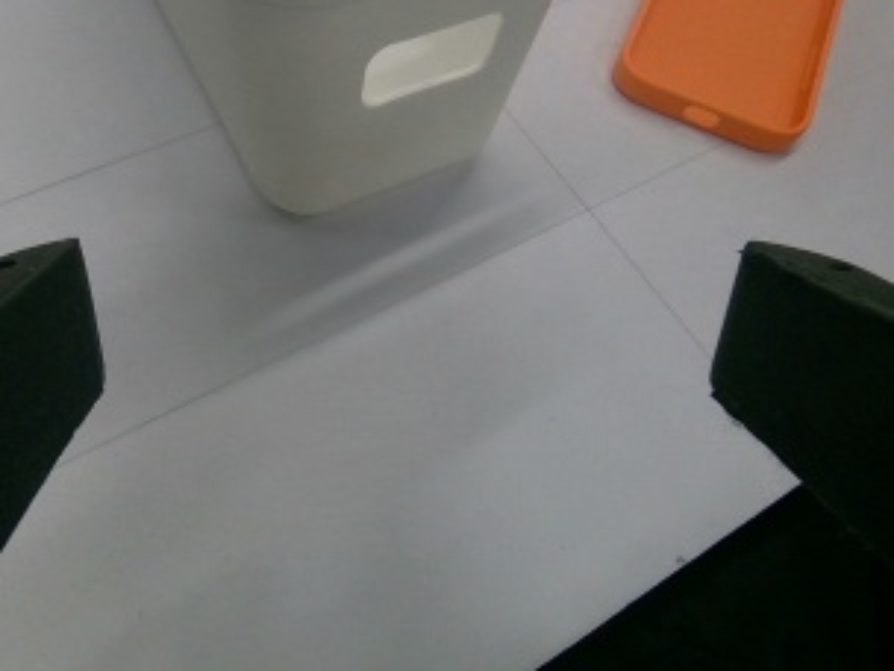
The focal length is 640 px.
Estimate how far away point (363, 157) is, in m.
0.193
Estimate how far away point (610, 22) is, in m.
0.270
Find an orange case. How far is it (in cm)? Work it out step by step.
Location: (733, 25)
Edge pixels: (639, 13), (823, 63)
Size in pixels = sqrt((823 - 639)^2 + (63 - 13)^2) = 191 px
Real size ≈ 7.7 cm
Distance = focal length * real size / size in pixels = 640 * 7.7 / 191 = 25.8 cm
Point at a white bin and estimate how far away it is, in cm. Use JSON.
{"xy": [357, 60], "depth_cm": 15.2}
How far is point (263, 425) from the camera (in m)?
0.184
